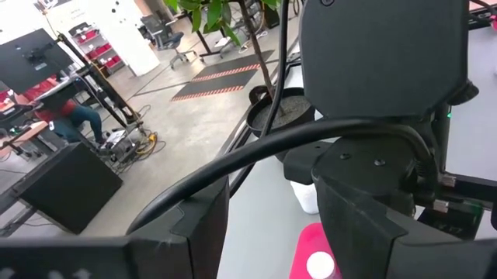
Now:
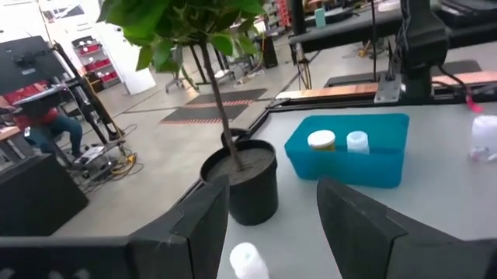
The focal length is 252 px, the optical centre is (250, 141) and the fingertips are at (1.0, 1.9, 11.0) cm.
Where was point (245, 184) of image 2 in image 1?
[287, 125]
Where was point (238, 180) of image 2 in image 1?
[281, 124]
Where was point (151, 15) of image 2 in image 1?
out of view
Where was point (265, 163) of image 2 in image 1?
[303, 107]
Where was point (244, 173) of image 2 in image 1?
[286, 118]
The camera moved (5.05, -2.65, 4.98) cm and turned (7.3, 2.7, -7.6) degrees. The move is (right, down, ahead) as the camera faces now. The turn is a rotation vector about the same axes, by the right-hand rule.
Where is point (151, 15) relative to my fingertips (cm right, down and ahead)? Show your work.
In image 1: out of view, so can't triangulate
Depth by eye ≈ 21.1 cm
Right of the camera ≈ -8.4 cm
Down from the camera ≈ -10.7 cm
From the fingertips = (right, down, depth) - fingertips = (-8.4, -10.7, 21.1) - (1.0, 1.9, 11.0) = (-9.4, -12.6, 10.1) cm
Would the fingertips close on that exact spot? no
